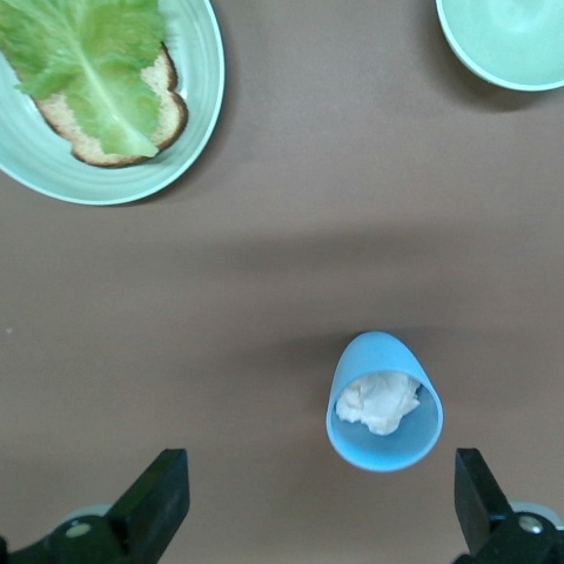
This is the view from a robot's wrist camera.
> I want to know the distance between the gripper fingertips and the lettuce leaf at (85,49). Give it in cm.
31.1cm.
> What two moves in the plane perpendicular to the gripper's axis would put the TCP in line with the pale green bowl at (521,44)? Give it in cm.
Right: 13.5cm, up: 22.5cm.
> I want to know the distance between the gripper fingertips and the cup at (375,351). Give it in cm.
17.6cm.
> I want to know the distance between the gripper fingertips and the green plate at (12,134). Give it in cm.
34.4cm.
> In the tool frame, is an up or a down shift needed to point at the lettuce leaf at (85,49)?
Up.
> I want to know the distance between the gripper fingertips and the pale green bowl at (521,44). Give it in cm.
32.3cm.
